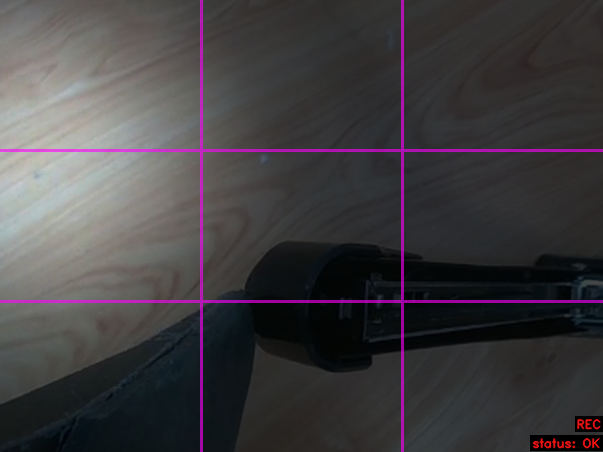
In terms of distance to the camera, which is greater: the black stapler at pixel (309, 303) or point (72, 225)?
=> Point (72, 225)
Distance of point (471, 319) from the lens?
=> Approx. 18.1 cm
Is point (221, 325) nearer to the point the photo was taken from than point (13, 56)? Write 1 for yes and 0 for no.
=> 1
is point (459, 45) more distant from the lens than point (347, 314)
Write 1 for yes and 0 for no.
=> 1
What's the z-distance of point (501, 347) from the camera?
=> Approx. 26.2 cm
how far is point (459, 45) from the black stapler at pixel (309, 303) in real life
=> Approx. 15.1 cm
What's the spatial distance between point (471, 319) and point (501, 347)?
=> Approx. 9.0 cm
